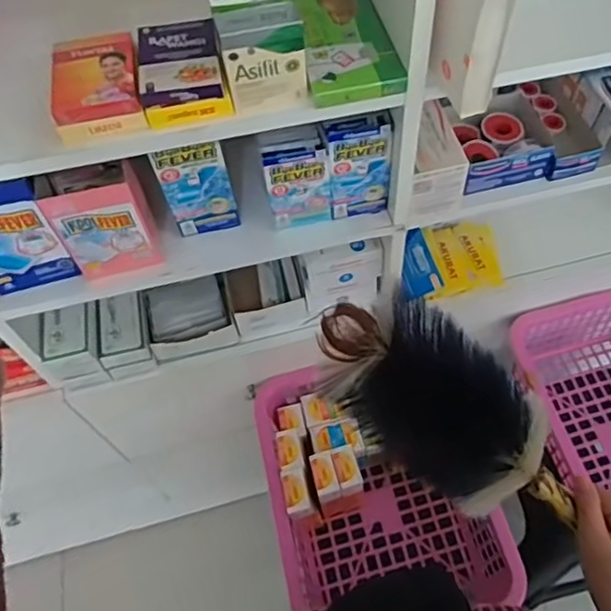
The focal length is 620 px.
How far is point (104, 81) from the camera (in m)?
0.540
